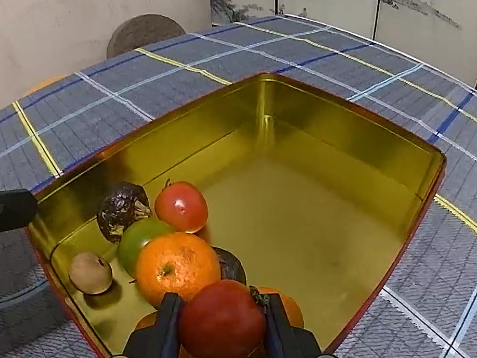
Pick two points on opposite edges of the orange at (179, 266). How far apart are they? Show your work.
Real size ≈ 3.7 cm
Edges: (135, 276), (217, 259)
Apparent size = sqrt((217 - 135)^2 + (276 - 259)^2) = 84 px
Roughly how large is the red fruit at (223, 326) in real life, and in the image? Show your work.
Real size ≈ 2.7 cm
Edges: (194, 296), (250, 353)
Apparent size = sqrt((250 - 194)^2 + (353 - 296)^2) = 80 px
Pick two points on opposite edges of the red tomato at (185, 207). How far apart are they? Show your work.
Real size ≈ 3.4 cm
Edges: (160, 192), (206, 221)
Apparent size = sqrt((206 - 160)^2 + (221 - 192)^2) = 54 px
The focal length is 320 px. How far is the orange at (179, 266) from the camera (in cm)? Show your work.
Distance = focal length * real size / apparent size = 320 * 3.7 / 84 = 14.1 cm
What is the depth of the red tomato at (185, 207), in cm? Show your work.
Distance = focal length * real size / apparent size = 320 * 3.4 / 54 = 20.1 cm
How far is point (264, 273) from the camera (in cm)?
18.7
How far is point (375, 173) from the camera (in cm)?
23.7
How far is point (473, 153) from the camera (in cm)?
25.9
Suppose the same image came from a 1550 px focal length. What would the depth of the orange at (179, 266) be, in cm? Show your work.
Distance = focal length * real size / apparent size = 1550 * 3.7 / 84 = 68.3 cm
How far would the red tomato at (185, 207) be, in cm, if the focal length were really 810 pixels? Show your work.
Distance = focal length * real size / apparent size = 810 * 3.4 / 54 = 51.0 cm
